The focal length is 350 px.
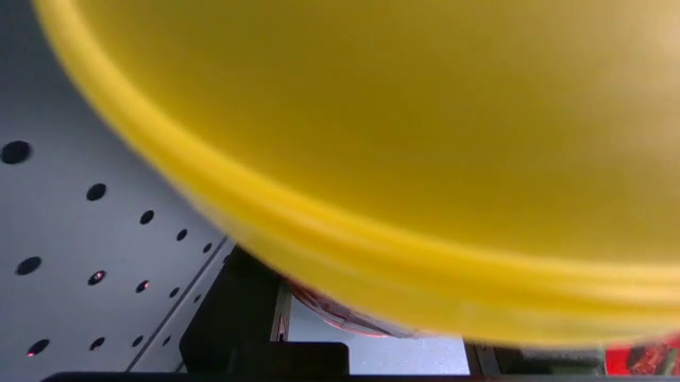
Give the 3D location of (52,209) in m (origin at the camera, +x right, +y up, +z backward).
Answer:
(-0.075, -0.003, -0.090)

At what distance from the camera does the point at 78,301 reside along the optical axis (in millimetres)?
115

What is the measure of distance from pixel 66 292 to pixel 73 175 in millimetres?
42

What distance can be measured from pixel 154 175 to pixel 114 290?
0.047 meters

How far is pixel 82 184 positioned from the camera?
9.4cm

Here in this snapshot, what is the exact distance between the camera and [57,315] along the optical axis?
0.110 m

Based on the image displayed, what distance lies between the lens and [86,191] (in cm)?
9.6

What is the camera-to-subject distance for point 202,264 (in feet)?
0.567

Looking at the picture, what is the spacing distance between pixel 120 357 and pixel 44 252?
3.21 inches

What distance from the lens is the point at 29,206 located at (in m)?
0.084

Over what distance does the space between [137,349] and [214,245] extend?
0.189ft

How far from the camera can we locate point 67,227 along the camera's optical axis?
0.097m

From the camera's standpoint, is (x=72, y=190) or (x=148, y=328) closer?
(x=72, y=190)

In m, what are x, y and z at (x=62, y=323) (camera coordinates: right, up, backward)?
(-0.091, -0.041, -0.113)

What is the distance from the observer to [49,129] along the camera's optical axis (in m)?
0.080

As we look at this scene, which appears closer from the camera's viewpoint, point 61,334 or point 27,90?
point 27,90

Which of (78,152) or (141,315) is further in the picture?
(141,315)

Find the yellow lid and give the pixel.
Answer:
(426, 126)
